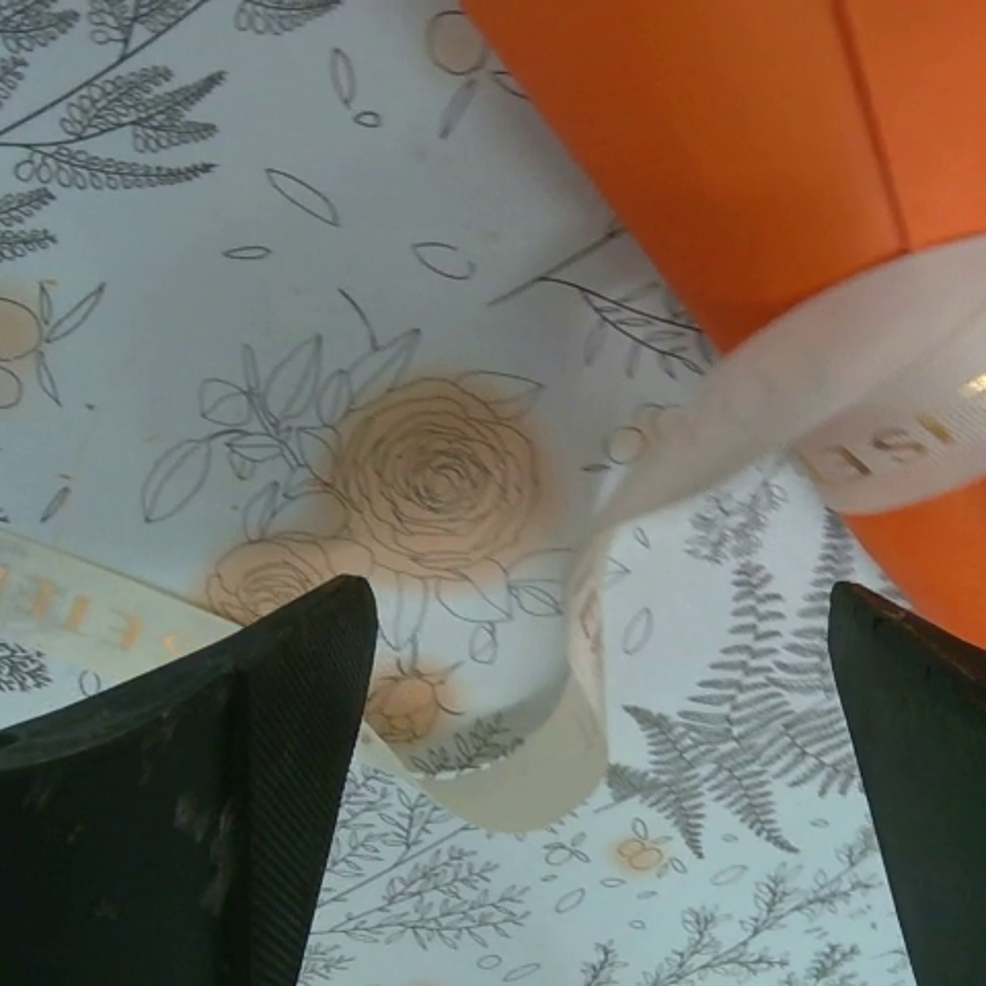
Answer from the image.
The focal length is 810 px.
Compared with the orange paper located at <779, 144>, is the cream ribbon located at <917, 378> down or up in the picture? down
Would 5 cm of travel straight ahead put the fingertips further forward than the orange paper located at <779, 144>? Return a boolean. true
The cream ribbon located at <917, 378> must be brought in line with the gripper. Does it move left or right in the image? left
